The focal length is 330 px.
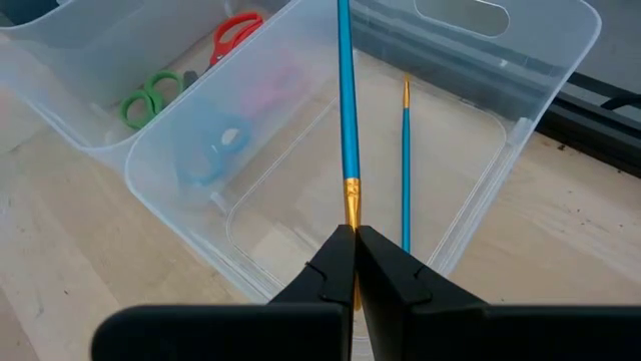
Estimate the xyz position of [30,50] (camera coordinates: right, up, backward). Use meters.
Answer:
(-0.188, 0.085, -0.207)

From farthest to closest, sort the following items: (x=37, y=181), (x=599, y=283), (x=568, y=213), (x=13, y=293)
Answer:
(x=37, y=181)
(x=13, y=293)
(x=568, y=213)
(x=599, y=283)

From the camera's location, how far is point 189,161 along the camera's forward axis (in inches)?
7.02

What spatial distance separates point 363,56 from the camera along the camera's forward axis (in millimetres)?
263

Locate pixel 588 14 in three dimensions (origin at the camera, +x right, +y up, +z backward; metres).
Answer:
(0.123, 0.077, -0.148)

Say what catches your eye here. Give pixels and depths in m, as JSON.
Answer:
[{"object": "thin blue brush", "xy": [348, 91], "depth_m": 0.126}]

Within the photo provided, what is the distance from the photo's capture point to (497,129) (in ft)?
0.702

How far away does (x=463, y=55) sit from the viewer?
0.207 m

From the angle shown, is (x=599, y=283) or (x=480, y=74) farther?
(x=480, y=74)

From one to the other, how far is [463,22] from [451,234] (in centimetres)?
12.6

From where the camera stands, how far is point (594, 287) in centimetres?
16.2

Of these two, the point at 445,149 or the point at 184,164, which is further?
the point at 445,149

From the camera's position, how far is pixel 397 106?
235mm

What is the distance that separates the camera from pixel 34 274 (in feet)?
0.681

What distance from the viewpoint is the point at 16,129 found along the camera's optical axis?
0.912 feet

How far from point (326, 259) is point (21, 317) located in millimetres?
226

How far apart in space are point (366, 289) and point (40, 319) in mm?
216

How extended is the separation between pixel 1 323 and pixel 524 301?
29.9 centimetres
